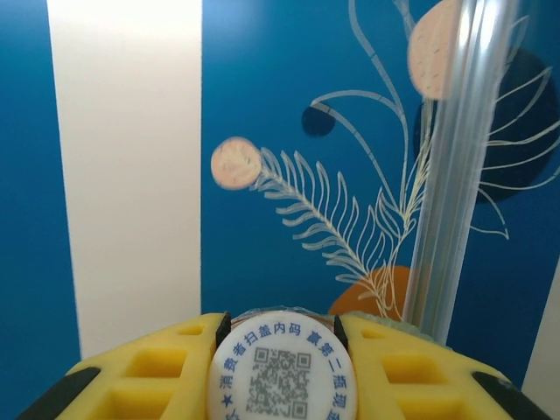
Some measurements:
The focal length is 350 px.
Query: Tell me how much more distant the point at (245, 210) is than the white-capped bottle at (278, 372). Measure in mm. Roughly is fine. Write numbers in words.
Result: Two hundred eighty-seven millimetres
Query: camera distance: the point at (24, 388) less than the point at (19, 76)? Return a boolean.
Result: False
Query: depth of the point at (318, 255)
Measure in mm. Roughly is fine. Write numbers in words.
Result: Three hundred eighty-seven millimetres
